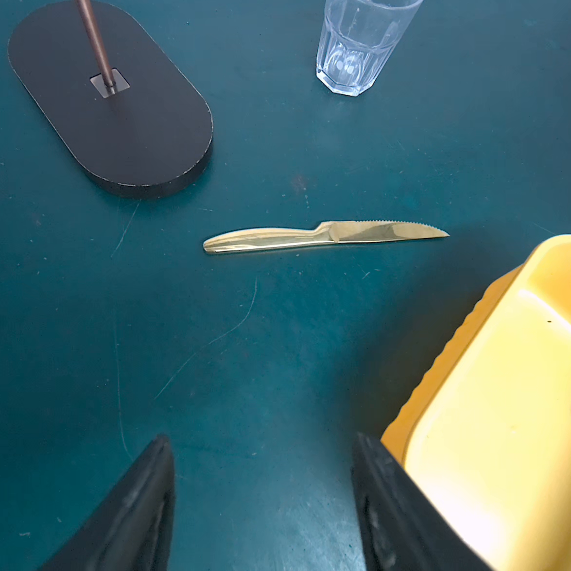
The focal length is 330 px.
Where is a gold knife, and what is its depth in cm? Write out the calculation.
Pixel: (336, 232)
Endpoints: (204, 242), (432, 226)
Apparent size = √((432 - 204)² + (242 - 226)²) = 229 px
Physical size ≈ 20.4 cm
Depth = focal length · physical size / apparent size = 330 · 20.4 / 229 = 29.4 cm
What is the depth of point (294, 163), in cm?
30.4
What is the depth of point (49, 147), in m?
0.275
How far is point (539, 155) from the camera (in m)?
0.350
